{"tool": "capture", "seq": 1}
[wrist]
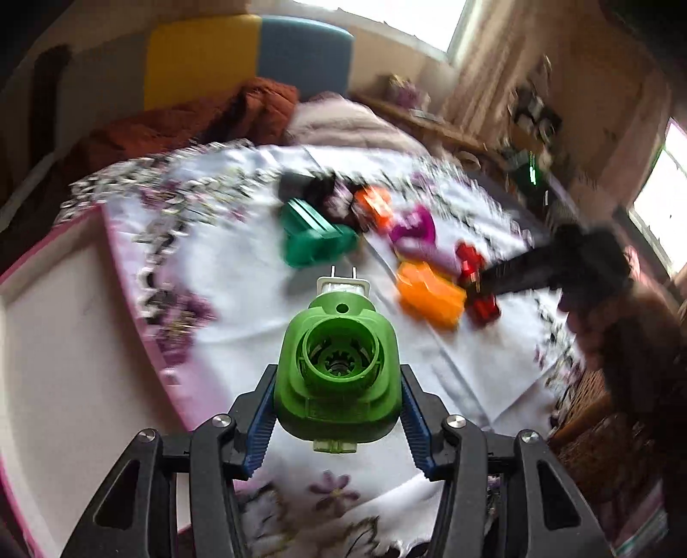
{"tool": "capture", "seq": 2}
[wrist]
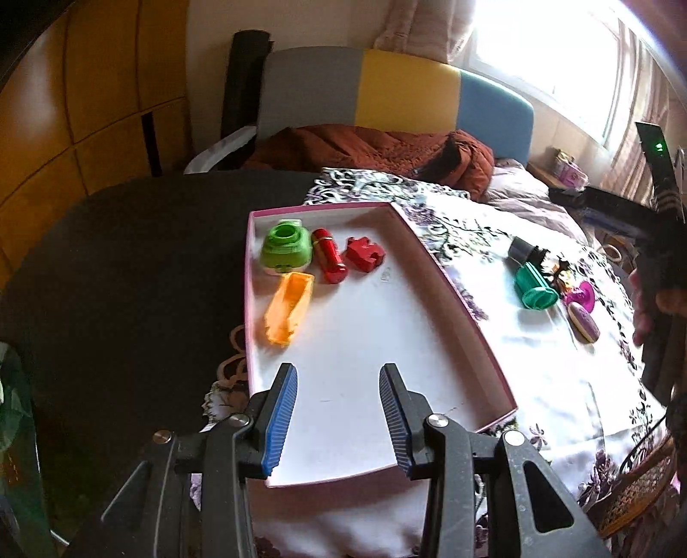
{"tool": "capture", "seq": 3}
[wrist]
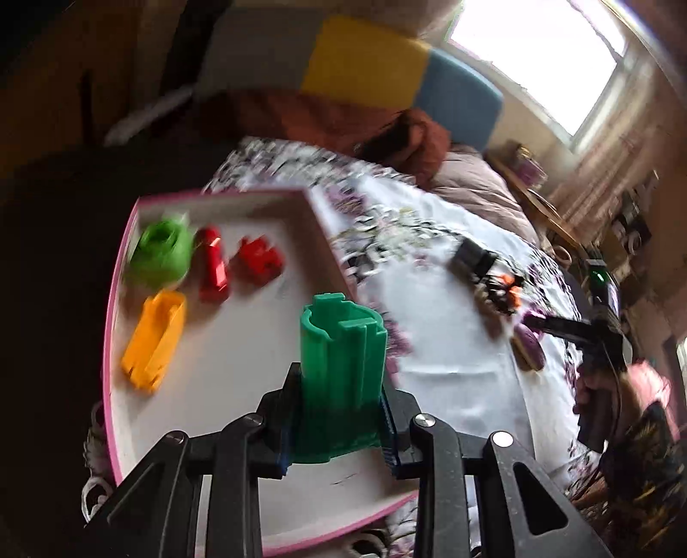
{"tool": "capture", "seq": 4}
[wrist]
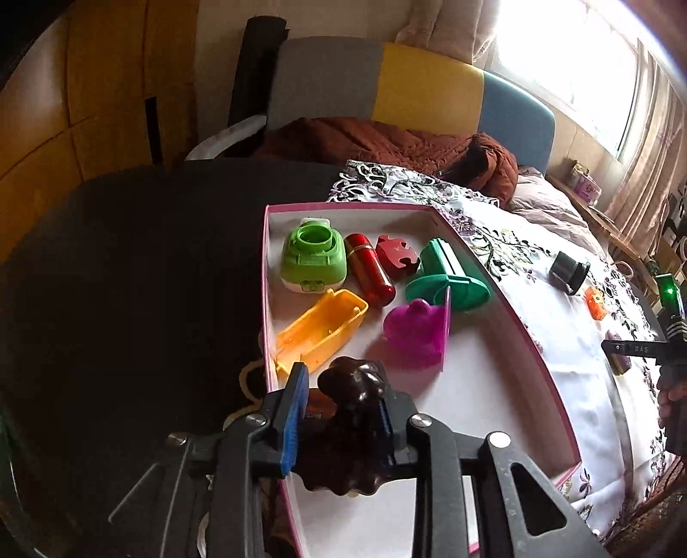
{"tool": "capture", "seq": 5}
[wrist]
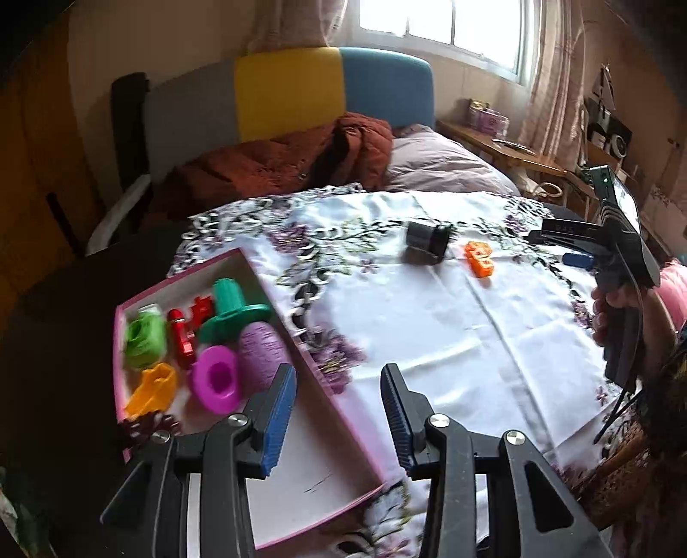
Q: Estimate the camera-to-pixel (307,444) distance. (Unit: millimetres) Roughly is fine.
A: 183
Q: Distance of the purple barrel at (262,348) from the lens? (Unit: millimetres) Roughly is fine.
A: 210
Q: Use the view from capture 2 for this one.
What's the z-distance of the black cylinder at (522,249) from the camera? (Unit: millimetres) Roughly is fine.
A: 313
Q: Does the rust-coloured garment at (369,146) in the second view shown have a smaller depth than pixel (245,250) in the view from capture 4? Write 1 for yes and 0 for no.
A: 0
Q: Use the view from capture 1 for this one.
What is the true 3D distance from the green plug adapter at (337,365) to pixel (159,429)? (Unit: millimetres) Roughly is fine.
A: 117
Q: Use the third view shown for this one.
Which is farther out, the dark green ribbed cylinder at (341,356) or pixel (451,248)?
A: pixel (451,248)
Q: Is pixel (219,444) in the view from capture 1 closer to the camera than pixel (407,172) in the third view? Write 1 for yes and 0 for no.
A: 1
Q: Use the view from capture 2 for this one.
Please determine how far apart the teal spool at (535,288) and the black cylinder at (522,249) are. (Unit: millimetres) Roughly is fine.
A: 88
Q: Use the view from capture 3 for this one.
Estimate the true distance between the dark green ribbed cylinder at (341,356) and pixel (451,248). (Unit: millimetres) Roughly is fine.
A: 329
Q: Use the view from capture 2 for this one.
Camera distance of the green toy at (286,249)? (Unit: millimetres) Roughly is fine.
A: 241
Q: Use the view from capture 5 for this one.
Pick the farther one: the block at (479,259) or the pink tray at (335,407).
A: block
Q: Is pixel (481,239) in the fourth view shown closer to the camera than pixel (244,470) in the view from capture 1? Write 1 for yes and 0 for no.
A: 0
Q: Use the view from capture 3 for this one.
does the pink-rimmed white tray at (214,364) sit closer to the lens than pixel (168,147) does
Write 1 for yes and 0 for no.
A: 1
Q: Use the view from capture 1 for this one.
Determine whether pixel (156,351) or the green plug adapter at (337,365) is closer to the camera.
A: green plug adapter at (337,365)
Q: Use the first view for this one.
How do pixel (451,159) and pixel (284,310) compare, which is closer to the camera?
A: pixel (284,310)
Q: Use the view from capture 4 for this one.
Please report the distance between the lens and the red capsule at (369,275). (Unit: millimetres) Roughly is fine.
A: 194
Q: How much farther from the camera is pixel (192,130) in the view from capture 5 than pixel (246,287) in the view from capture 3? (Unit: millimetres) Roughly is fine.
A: 450
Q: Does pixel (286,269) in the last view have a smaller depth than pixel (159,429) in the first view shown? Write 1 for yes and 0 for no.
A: 0
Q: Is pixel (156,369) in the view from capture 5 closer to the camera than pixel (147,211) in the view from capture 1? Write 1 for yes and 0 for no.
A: 1
